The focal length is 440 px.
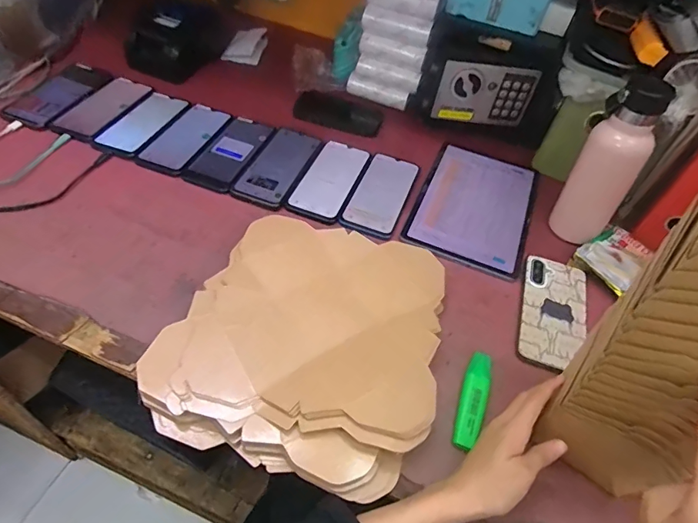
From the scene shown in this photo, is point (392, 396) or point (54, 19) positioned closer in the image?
point (392, 396)

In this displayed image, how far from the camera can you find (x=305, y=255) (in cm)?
52.8

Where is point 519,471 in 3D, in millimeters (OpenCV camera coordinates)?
(141, 172, 361)

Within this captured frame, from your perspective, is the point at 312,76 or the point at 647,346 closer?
the point at 647,346

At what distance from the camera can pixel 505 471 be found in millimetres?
363

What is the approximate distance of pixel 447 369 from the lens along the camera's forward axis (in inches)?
19.17

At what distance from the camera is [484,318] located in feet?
1.739

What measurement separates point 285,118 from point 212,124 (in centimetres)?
27.7

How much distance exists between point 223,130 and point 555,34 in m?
0.535

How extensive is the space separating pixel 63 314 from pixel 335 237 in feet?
1.033

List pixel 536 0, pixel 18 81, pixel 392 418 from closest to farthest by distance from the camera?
pixel 392 418, pixel 536 0, pixel 18 81

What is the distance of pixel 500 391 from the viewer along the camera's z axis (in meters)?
0.469

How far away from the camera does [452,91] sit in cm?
69.1

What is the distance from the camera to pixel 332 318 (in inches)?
18.81

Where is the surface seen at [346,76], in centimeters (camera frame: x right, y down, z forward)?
(-0.4, -34.2, 81.3)

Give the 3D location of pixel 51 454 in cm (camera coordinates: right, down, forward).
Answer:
(-73.2, 47.8, 108.4)

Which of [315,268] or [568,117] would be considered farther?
[568,117]

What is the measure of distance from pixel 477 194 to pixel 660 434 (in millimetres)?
423

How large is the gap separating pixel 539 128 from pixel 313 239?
0.489 metres

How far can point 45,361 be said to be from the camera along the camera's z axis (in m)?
0.859

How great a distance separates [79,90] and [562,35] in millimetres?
771

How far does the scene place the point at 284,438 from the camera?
39.8 cm

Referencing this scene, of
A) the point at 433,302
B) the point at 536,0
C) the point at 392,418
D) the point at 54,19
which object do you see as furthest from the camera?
the point at 54,19
